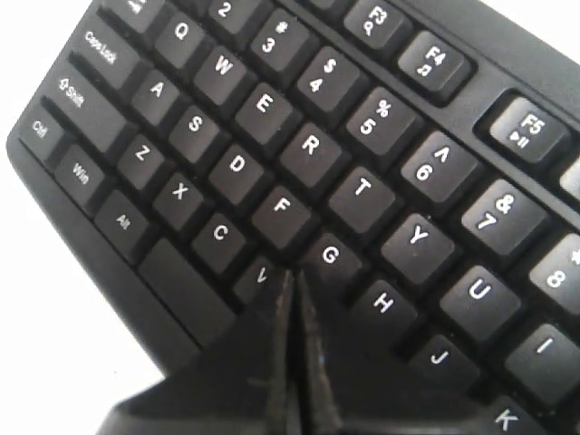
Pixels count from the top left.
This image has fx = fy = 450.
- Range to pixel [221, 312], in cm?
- Approximately 13.6cm.
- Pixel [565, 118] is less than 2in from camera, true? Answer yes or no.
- no
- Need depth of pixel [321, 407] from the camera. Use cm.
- Maybe 5.6cm.
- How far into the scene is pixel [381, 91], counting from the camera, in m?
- 0.121m, roughly.
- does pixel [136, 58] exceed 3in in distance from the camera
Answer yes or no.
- yes
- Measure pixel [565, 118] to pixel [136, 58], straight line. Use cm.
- roughly 12.7cm
